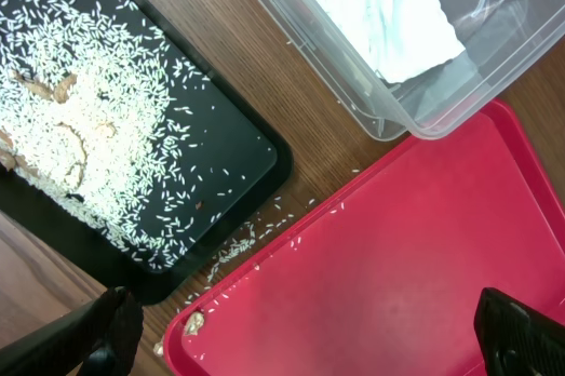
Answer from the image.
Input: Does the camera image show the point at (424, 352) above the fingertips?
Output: No.
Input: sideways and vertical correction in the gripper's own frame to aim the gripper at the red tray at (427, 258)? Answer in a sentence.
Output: To line the gripper up with the red tray at (427, 258) in its own frame, it should move 12.6 centimeters right and 16.4 centimeters down.
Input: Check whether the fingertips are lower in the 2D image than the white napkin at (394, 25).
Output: Yes.
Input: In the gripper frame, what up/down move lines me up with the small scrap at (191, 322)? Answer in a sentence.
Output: The gripper's vertical error to the small scrap at (191, 322), expressed in its own frame, is 20.2 centimeters down.
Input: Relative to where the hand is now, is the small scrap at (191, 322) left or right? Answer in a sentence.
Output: Aligning the TCP with the small scrap at (191, 322) requires a shift to the left.
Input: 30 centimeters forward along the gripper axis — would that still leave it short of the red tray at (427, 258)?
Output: No
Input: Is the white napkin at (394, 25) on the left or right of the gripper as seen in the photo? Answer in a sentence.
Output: The lateral correction needed for the white napkin at (394, 25) is to the right.
